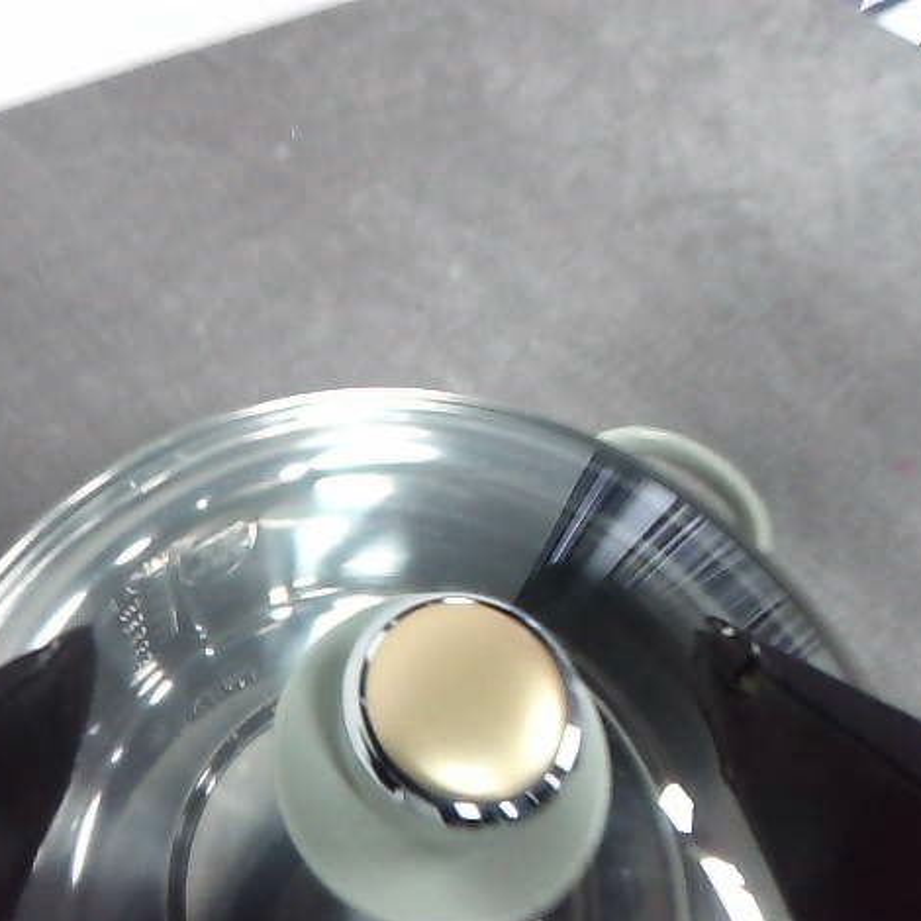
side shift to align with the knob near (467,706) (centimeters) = 1.3 right
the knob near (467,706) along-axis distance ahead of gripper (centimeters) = 3.0
